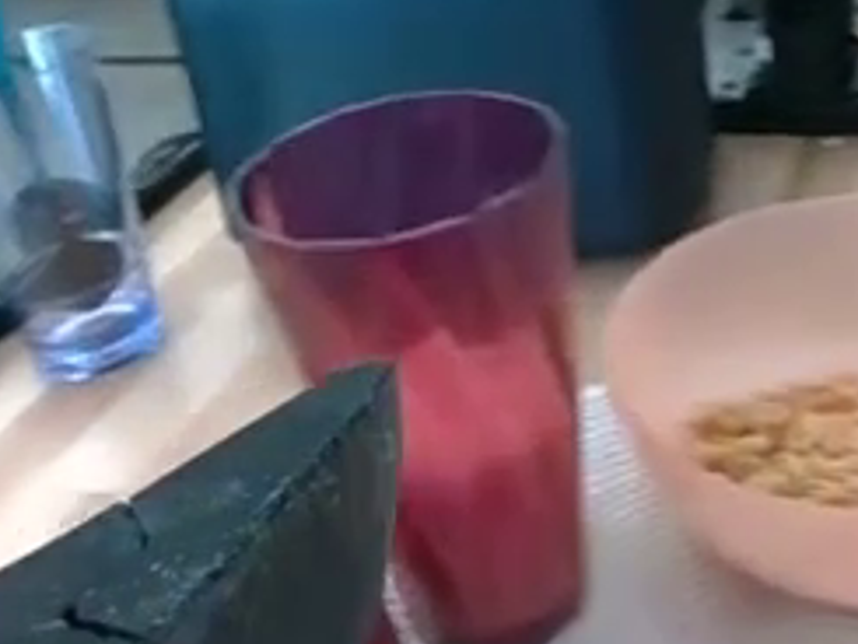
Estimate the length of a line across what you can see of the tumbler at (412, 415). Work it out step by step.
Real size ≈ 16.4 cm
Opposite edges: (393, 99), (427, 640)
Size in pixels = √((427 − 393)² + (640 − 99)²) = 542 px
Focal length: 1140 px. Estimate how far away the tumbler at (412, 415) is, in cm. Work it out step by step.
Distance from the camera = focal length × real size ÷ size in pixels = 1140 × 16.4 ÷ 542 = 34.5 cm
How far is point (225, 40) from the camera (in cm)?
51.4
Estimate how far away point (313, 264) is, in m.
0.269
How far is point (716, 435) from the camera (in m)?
0.398
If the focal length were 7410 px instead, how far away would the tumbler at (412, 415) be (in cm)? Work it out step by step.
Distance from the camera = focal length × real size ÷ size in pixels = 7410 × 16.4 ÷ 542 = 224.2 cm
